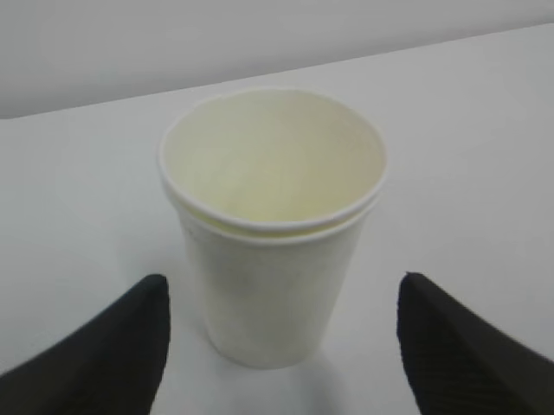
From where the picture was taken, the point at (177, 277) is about 198 millimeters away.
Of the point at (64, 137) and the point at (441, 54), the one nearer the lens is the point at (64, 137).
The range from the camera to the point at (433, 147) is 303 millimeters.
